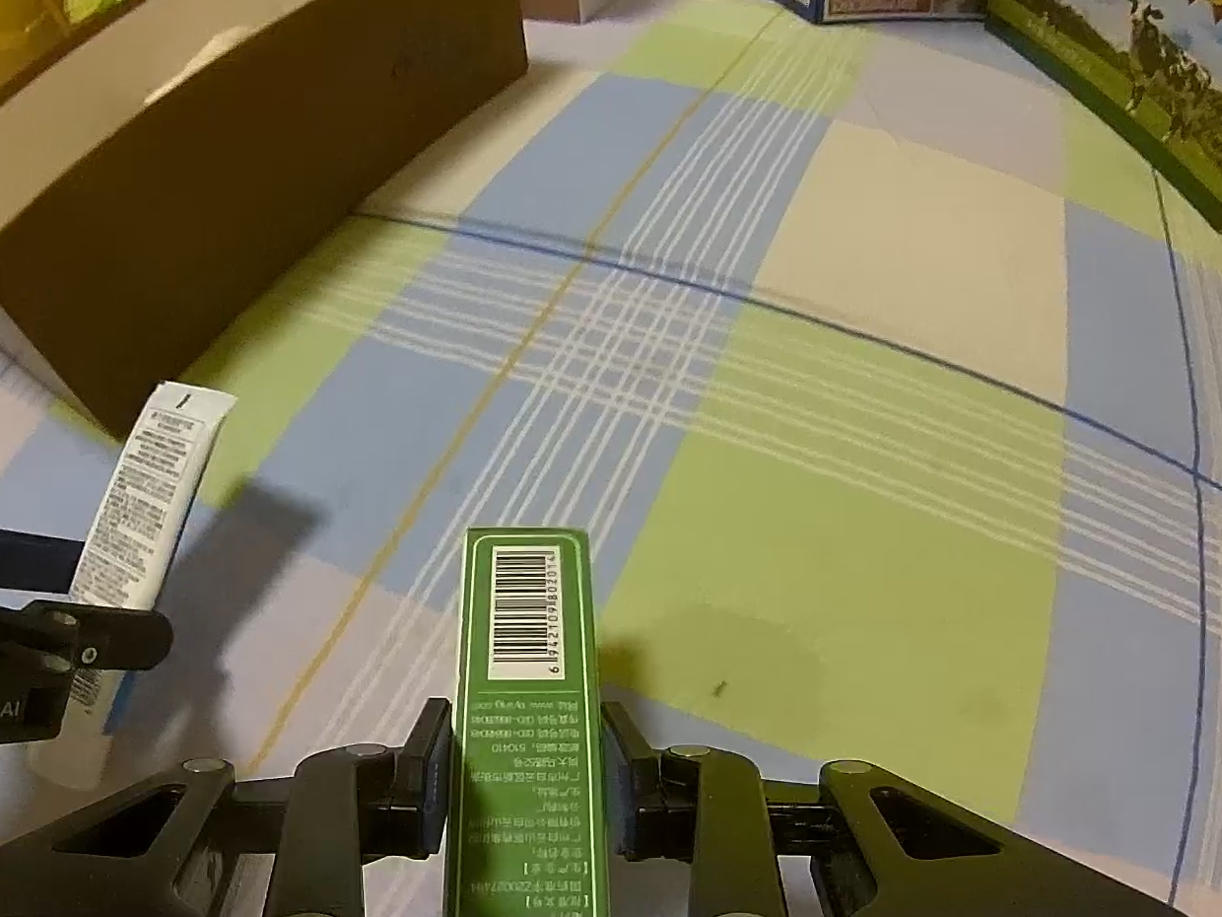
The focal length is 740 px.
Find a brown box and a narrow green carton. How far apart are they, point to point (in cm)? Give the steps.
Brown box: at (95, 227), depth ≈ 23.1 cm
Narrow green carton: at (527, 836), depth ≈ 10.9 cm
Difference in the image plane ≈ 23.5 cm
Depth difference = 23.1 - 10.9 = 12.2 cm
Distance = √(difference in the image plane² + depth difference²) = √(23.5² + 12.2²) = 26.5 cm
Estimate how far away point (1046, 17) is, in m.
0.335
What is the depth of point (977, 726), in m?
0.191
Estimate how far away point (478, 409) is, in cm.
27.4
